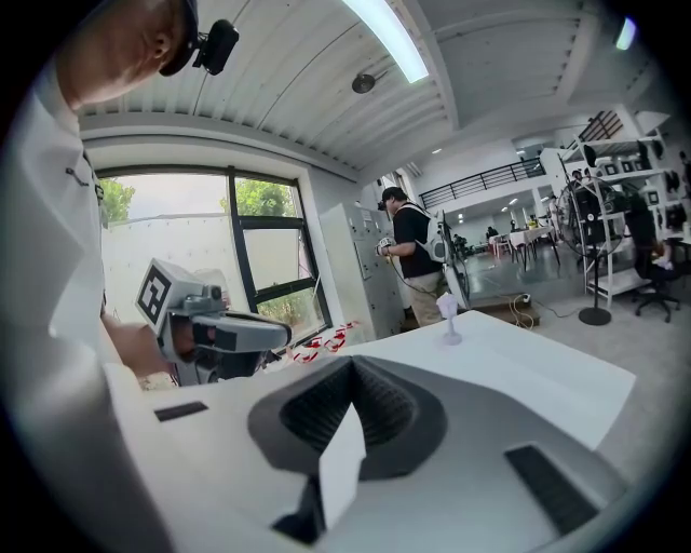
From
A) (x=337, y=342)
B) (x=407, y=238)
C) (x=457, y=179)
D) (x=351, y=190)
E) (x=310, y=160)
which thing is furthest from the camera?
(x=457, y=179)

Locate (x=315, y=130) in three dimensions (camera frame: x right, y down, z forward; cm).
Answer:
(-45.3, -182.5, 164.2)

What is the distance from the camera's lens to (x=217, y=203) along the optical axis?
136.3 centimetres

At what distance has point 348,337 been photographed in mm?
1606

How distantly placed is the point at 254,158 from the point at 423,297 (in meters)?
2.297

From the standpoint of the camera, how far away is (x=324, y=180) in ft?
7.306

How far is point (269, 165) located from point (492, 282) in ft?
13.277

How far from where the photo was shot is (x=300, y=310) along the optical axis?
2.012m

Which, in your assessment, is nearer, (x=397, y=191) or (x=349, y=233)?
(x=397, y=191)

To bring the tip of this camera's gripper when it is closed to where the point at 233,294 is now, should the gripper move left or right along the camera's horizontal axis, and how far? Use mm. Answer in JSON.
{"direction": "left", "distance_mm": 1150}

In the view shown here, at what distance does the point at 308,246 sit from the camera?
215.9 cm

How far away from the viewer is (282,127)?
1451 millimetres

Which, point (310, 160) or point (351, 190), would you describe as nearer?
point (310, 160)

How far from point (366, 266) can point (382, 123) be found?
2.000 meters

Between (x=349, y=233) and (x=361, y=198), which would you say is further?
(x=361, y=198)

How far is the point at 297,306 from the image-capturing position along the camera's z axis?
1982 mm

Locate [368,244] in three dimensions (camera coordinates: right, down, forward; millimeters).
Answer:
(212, -356, 1960)

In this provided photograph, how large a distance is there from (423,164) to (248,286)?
768.2 cm

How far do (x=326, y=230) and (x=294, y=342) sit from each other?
1410 mm

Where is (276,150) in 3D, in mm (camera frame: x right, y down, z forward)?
(-903, -1492, 1590)

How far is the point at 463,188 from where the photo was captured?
17.096ft

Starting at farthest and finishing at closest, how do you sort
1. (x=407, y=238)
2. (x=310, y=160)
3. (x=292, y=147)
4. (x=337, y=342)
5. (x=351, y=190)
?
(x=351, y=190), (x=310, y=160), (x=292, y=147), (x=337, y=342), (x=407, y=238)

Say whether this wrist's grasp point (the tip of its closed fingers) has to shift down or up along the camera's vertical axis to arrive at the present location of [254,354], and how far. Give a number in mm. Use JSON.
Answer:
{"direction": "down", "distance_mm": 41}

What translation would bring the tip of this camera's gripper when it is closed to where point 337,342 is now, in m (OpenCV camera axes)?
(-0.120, 0.576, 1.295)

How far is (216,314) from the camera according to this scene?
0.543ft

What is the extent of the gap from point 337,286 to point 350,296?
8.75 inches

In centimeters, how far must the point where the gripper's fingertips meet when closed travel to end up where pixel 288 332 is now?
8.0
